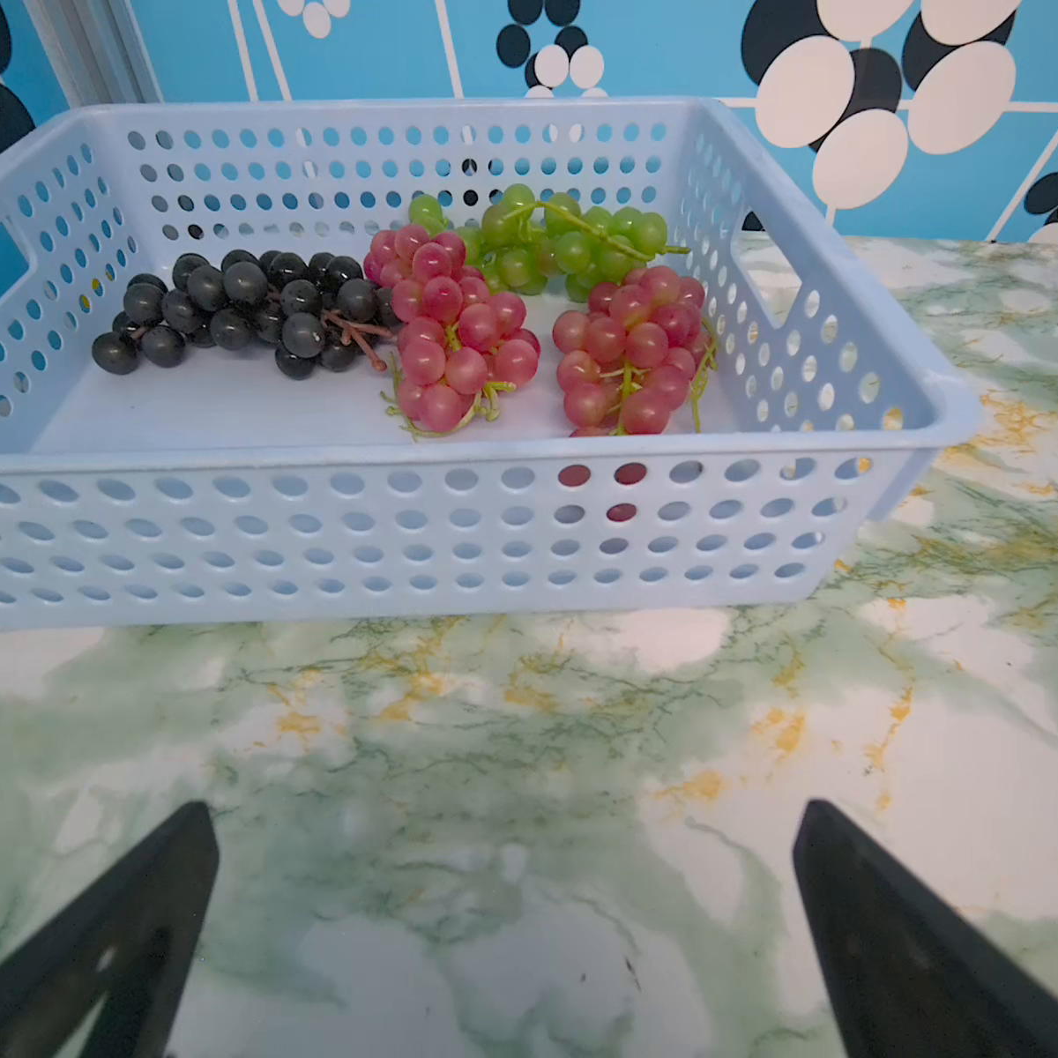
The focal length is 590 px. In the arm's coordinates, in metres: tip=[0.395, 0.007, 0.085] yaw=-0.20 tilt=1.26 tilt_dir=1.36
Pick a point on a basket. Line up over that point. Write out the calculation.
Basket: pixel (33, 490)
Going straight down, the gripper lands at: (493, 943)
Error right in the picture ≈ -0.116 m
Error up in the picture ≈ 0.075 m
Picture right, in the arm's axes = (cos(yaw), sin(yaw)) = (cos(-0.20), sin(-0.20)) = (0.980, -0.199)
Picture up, in the arm's axes = (-sin(yaw), cos(yaw)) = (0.199, 0.980)
Move = error right * picture right + error up * picture up = -0.116 * (0.980, -0.199) + 0.075 * (0.199, 0.980) = (-0.099, 0.097) m
Goal = tip + move = (0.395, 0.007) + (-0.099, 0.097) = (0.296, 0.104) m
Length of the move = sqrt((-0.099)^2 + 0.097^2) = 0.139 m
Lined up to begin with (within 0.02 m)? 0.139 >= 0.02, so no
